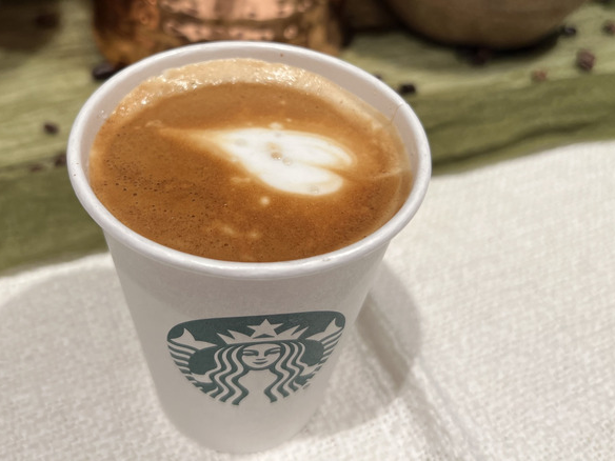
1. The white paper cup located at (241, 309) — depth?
Approximately 21.4 centimeters
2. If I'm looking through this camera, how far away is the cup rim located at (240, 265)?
Approximately 20.1 centimeters
